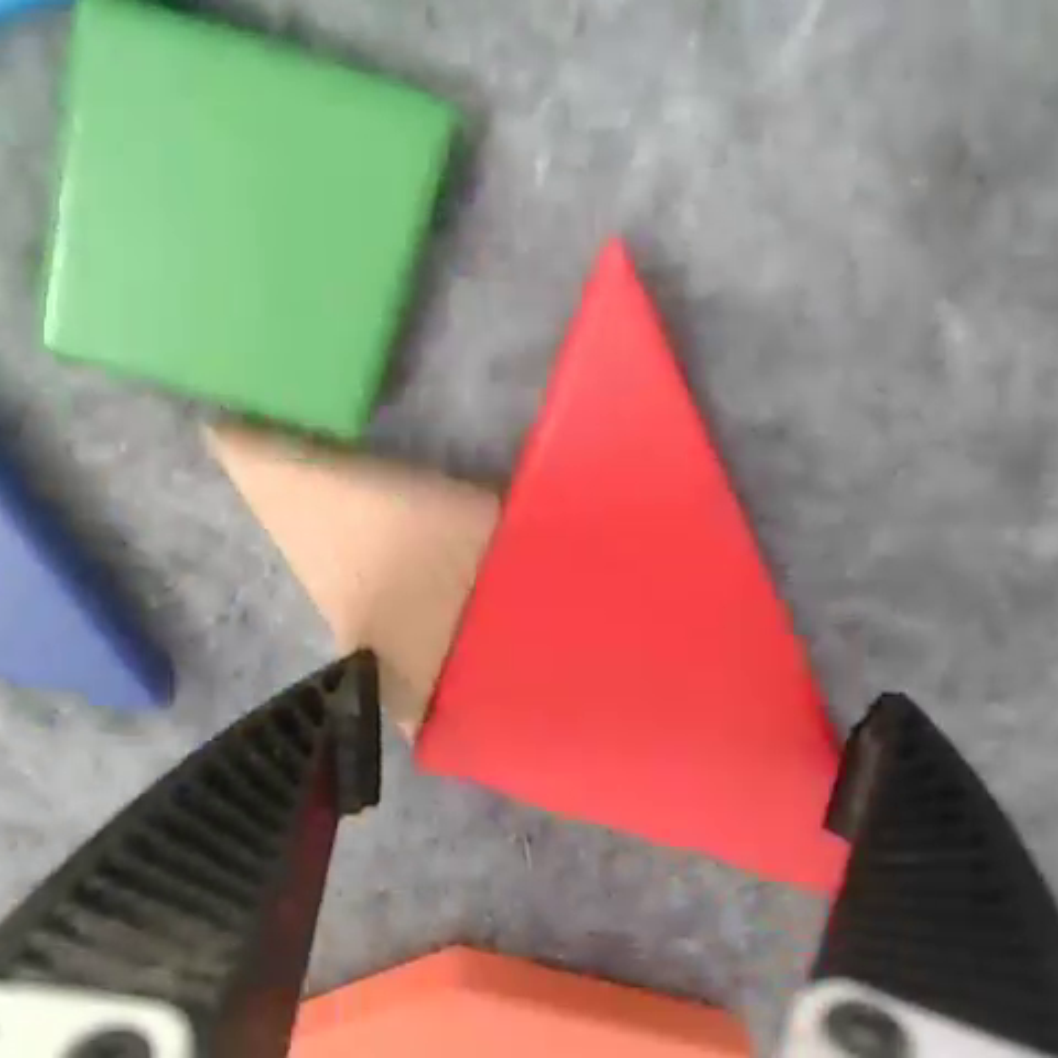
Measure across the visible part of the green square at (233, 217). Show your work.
Physical size ≈ 3.5 cm
Opposite edges: (62, 167), (413, 271)
Apparent size = sqrt((413 - 62)^2 + (271 - 167)^2) = 366 px
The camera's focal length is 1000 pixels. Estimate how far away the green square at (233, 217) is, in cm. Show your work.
Distance = focal length * physical size / apparent size = 1000 * 3.5 / 366 = 9.6 cm
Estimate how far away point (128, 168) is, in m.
0.096
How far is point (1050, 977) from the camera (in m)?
0.079
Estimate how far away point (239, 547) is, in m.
0.123
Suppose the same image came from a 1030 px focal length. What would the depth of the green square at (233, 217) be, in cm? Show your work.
Distance = focal length * physical size / apparent size = 1030 * 3.5 / 366 = 9.8 cm
